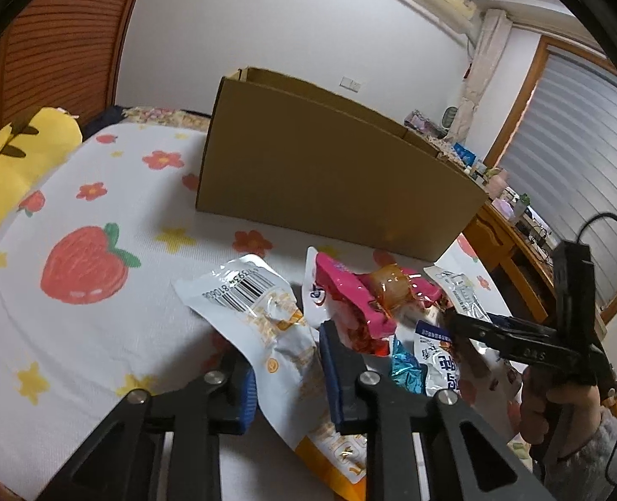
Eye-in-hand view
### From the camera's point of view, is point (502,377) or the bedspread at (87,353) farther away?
Point (502,377).

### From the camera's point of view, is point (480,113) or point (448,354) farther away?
Point (480,113).

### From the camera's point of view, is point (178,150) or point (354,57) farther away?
Point (354,57).

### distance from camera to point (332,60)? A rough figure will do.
1638 mm.

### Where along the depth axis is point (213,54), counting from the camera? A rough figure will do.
1439 mm.

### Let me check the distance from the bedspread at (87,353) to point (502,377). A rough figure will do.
370 mm.

